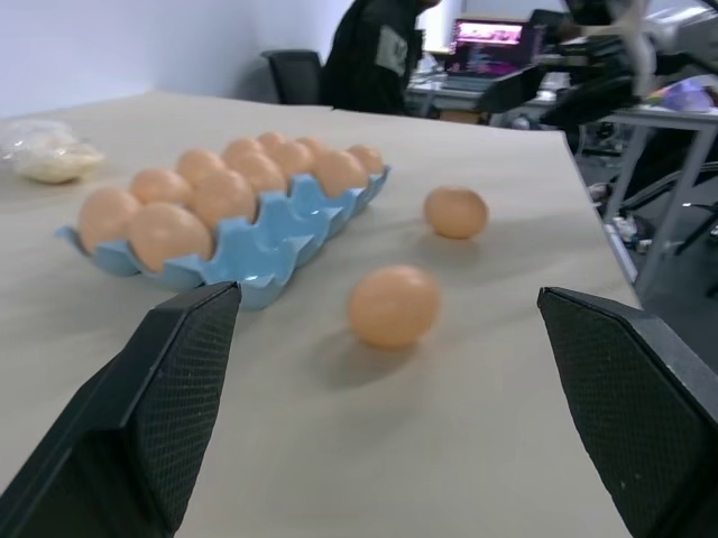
What is the distance between the camera and pixel (x=588, y=202) (inches)? Tell me briefly. The distance between the lens and pixel (x=588, y=202) is 16.8 inches.
Depth estimate for pixel (x=657, y=350), please. Give it in inches. Tell me briefly. Along the camera's viewing axis, pixel (x=657, y=350) is 2.6 inches out.
Looking at this photo, what's the depth of pixel (x=358, y=397) (inches)? Tell me briefly. The distance from the camera to pixel (x=358, y=397) is 7.3 inches.
Pixel (x=79, y=155) — depth (inches)? Answer in a sentence. From the look of it, pixel (x=79, y=155) is 15.8 inches from the camera.
So is pixel (x=433, y=322) further from the camera than 5.5 inches, would you say? Yes or no? yes
What is the distance between the camera and pixel (x=61, y=192) (inches)? Answer in a sentence. From the viewpoint of this photo, pixel (x=61, y=192) is 15.3 inches away.
What's the distance between pixel (x=433, y=322) and pixel (x=358, y=397) (inches)? Answer in a sentence. Measured in 3D, the distance from pixel (x=433, y=322) to pixel (x=358, y=397) is 2.1 inches.
